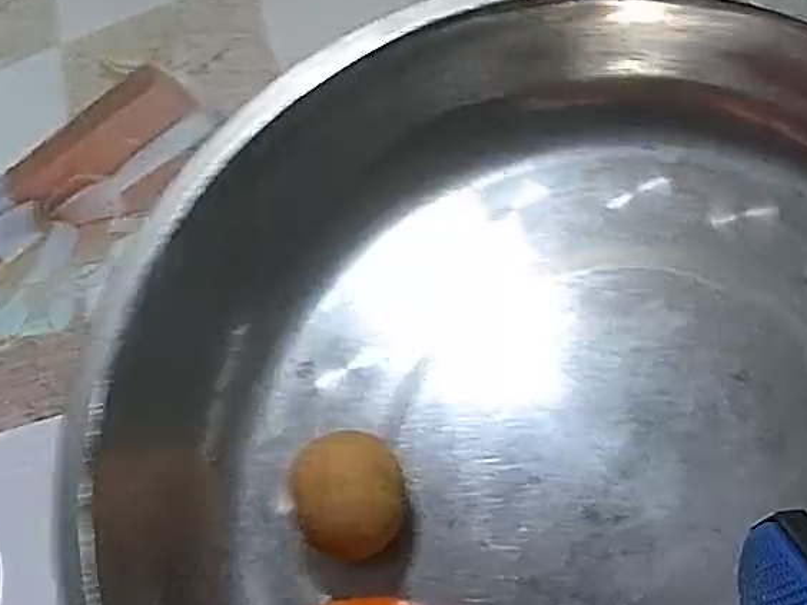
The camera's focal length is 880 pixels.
How wide is the tan round fruit at pixel (346,479) where the fingers would close on it? Measure in centimeters. Number only. 2.3
Depth estimate for the tan round fruit at pixel (346,479), please. Measure in centimeters. Number only. 17.2
